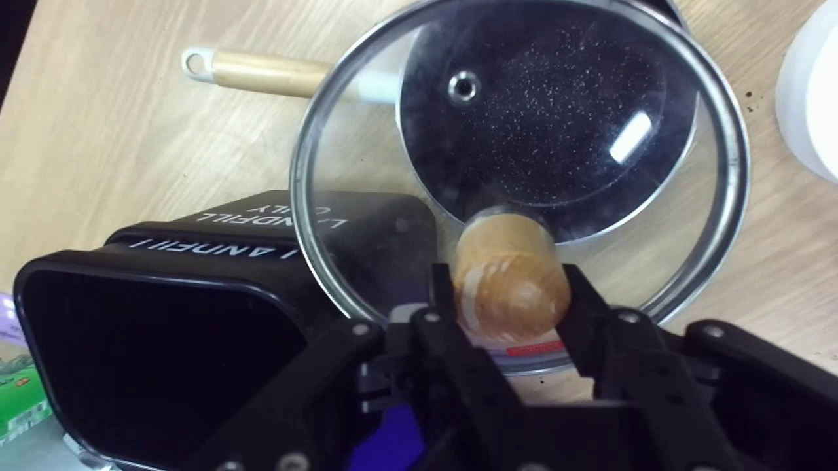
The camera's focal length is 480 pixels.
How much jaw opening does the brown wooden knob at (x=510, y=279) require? 3.3 cm
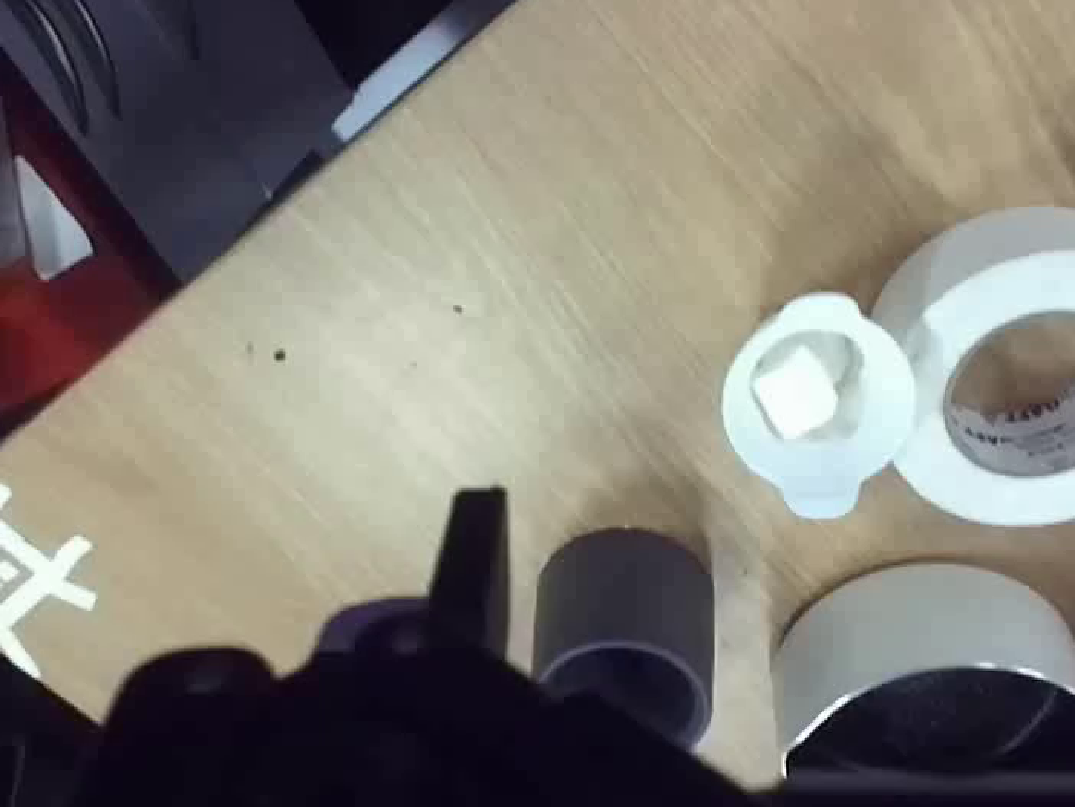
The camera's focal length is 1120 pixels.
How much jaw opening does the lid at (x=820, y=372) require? 7.7 cm
